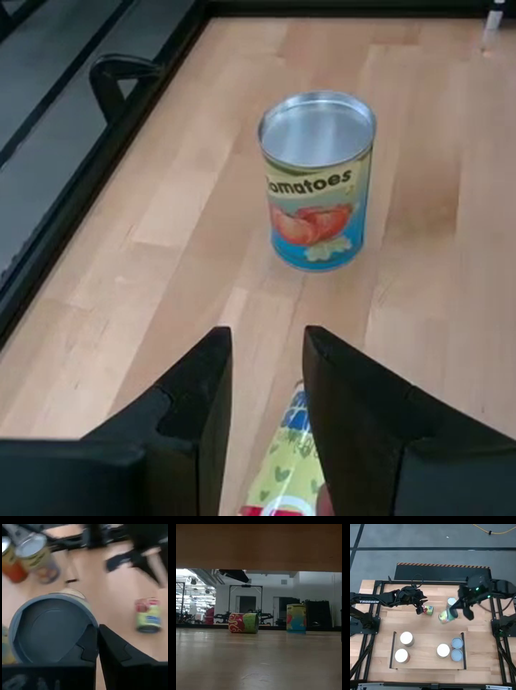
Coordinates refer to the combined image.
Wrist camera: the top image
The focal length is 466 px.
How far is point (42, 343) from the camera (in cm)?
33.3
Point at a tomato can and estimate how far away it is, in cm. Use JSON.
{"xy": [317, 181], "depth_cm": 26.0}
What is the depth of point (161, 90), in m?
0.486
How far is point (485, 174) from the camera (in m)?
0.357
